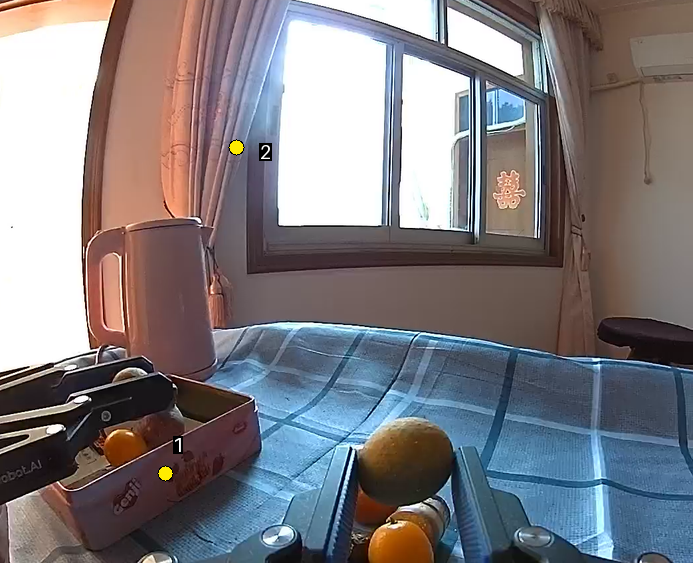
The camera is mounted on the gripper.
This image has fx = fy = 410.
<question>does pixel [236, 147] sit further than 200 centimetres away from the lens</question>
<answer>No</answer>
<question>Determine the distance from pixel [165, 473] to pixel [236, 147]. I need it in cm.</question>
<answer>107.8 centimetres</answer>
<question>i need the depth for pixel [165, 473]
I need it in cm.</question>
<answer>25.5 centimetres</answer>
